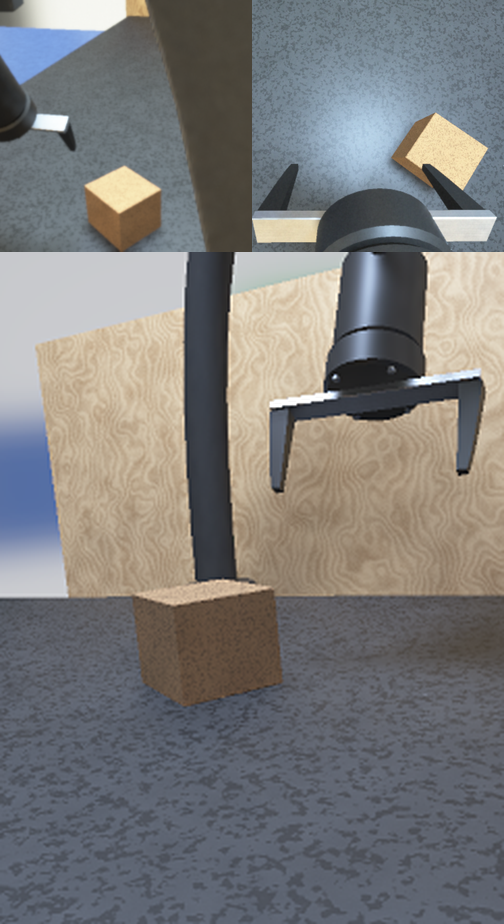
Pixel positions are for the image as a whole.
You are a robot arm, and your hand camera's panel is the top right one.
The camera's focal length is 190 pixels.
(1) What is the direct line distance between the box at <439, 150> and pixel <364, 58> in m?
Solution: 0.19 m
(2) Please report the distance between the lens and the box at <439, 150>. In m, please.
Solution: 0.25 m
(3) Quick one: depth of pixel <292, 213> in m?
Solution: 0.10 m
